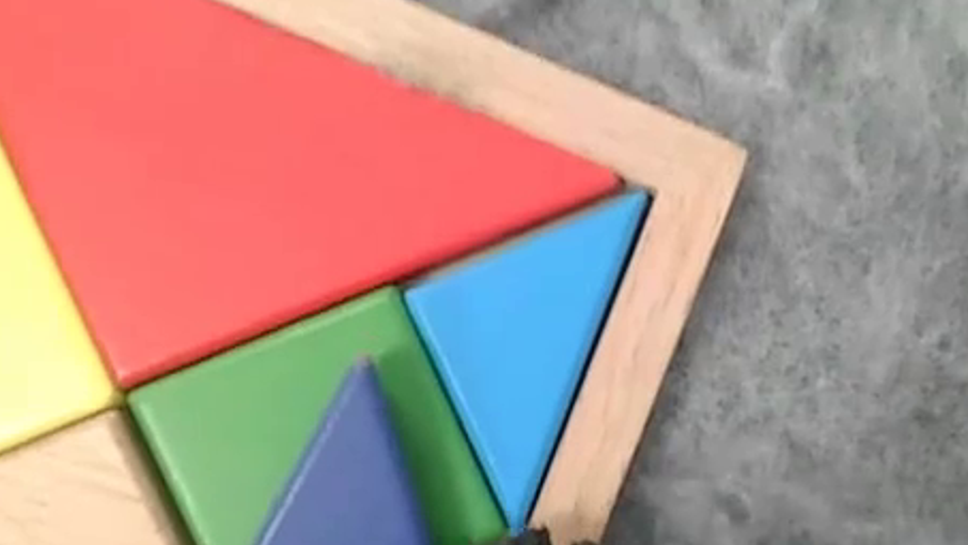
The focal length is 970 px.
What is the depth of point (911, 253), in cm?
14.4
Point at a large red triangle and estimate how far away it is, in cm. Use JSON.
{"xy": [227, 178], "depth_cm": 12.2}
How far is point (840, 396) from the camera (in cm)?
14.3
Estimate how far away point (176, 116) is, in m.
0.122
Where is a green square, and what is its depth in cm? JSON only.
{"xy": [227, 424], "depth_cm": 12.2}
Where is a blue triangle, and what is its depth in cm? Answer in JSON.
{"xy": [507, 321], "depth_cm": 12.8}
